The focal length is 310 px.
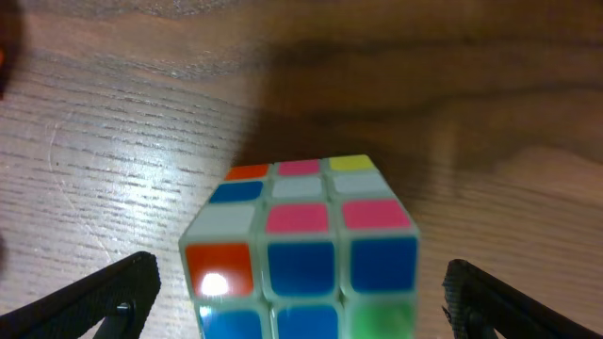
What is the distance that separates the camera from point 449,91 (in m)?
0.112

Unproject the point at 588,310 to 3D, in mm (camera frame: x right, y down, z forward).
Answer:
(137, 67, 144)

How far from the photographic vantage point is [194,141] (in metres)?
0.118

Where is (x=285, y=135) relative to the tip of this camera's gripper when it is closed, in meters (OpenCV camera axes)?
(-0.005, -0.047, 0.022)

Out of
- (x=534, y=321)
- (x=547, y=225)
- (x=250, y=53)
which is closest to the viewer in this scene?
(x=534, y=321)

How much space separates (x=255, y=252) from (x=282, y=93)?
64 millimetres

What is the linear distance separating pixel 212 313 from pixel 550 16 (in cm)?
14.2

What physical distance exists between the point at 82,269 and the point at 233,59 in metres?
0.116

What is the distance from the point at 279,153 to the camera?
11.9 centimetres

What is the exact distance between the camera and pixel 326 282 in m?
0.070

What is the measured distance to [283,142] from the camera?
118 mm

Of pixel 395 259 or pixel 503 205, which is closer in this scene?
pixel 395 259

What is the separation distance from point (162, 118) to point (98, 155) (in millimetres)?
31

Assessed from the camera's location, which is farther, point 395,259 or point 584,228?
point 584,228

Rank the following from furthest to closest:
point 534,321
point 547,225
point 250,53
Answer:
point 547,225 > point 250,53 > point 534,321

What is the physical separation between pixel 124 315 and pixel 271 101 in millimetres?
81

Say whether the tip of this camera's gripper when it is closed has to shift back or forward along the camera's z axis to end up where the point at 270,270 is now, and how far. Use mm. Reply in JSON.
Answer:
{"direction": "back", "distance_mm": 25}

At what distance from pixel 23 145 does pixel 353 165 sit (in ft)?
0.418

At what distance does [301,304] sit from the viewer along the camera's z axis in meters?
0.073

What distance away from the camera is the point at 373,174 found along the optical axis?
0.097 meters

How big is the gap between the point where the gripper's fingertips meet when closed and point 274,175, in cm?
3.4

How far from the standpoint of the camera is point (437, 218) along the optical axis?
129mm

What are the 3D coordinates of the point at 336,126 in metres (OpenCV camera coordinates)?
(0.014, -0.016, 0.116)

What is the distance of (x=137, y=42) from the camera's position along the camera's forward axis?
0.349 feet

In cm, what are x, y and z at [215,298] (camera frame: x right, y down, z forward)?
(-2.0, 3.1, 7.2)

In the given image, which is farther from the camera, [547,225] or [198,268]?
[547,225]

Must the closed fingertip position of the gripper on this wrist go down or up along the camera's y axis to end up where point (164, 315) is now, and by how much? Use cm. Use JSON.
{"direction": "down", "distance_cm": 3.6}
